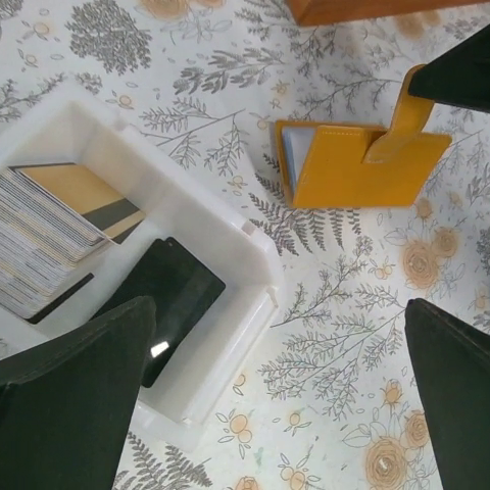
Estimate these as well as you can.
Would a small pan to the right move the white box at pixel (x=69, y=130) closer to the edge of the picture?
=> Yes.
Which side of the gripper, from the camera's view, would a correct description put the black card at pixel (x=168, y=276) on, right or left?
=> Left.
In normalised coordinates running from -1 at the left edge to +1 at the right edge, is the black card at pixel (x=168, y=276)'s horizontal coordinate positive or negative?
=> Negative.
